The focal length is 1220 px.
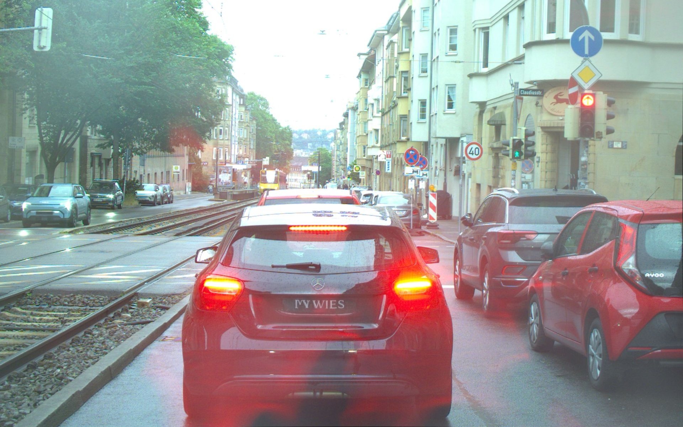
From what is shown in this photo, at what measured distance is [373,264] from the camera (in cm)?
765

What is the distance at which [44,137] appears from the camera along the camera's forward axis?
69908 millimetres

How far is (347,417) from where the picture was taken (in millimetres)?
7584

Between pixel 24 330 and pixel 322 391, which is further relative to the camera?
pixel 24 330

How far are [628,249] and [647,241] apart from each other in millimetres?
212

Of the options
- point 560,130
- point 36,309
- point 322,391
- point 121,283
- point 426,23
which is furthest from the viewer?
point 426,23

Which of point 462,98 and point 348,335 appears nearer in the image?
point 348,335

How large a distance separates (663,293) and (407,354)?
8.19 feet

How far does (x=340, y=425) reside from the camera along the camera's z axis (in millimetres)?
7625

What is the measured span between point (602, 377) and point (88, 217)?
36631 mm

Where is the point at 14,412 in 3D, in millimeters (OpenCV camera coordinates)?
(-2230, 1385, 8363)

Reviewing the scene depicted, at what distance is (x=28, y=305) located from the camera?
16.2m

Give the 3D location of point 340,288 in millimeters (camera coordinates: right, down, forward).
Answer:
(6, 490, 7554)

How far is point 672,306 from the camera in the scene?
9015 millimetres

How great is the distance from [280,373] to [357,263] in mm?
828

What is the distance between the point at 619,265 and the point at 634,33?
25779mm

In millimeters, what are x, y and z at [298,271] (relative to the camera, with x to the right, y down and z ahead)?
(-255, 384, 7591)

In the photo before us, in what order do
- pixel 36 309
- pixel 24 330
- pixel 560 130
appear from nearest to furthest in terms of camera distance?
pixel 24 330 → pixel 36 309 → pixel 560 130

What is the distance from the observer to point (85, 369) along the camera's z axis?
10.1 meters

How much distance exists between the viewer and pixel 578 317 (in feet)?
33.4

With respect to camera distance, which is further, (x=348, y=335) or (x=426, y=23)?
(x=426, y=23)

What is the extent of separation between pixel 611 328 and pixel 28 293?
9659 mm

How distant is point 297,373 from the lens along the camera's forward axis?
24.8 ft
